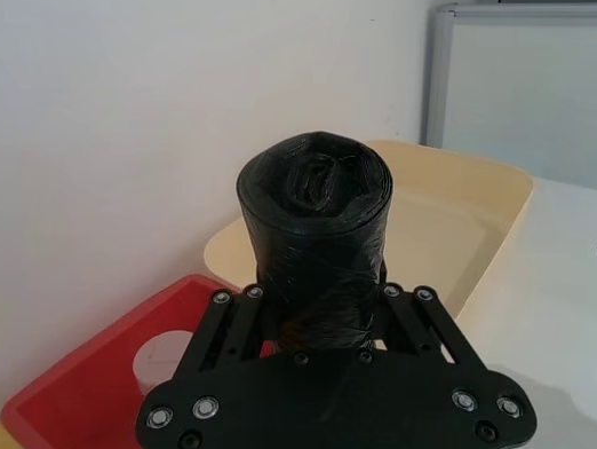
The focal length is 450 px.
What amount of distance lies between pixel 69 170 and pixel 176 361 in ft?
0.55

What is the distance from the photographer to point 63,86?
33.1 cm

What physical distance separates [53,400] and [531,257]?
0.49 meters

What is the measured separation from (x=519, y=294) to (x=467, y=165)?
0.637 feet

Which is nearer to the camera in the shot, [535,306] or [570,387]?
[570,387]

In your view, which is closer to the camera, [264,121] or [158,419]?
[158,419]

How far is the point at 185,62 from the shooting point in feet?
1.34

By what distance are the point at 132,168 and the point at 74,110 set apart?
0.07 meters

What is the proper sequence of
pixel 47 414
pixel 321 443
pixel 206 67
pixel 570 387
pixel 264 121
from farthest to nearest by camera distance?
1. pixel 264 121
2. pixel 206 67
3. pixel 570 387
4. pixel 47 414
5. pixel 321 443

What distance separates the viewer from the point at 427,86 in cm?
85.3

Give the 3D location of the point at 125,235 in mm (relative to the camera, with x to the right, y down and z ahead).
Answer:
(-154, 10, 406)

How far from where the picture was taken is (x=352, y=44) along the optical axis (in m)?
0.61

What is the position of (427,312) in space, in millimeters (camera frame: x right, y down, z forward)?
(42, 28, 145)

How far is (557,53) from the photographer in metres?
0.63

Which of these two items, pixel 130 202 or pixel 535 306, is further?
pixel 535 306

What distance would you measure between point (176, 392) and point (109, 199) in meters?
0.32

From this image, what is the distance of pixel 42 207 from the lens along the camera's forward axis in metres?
0.34

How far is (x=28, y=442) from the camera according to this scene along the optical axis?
289 mm

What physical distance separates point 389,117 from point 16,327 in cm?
61.3

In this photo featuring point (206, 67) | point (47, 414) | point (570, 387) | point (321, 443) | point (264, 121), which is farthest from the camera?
point (264, 121)

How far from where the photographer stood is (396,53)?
716 millimetres

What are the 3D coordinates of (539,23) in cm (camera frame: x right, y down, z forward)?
(35.0, -29.2, 63.3)

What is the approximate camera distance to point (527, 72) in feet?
2.21
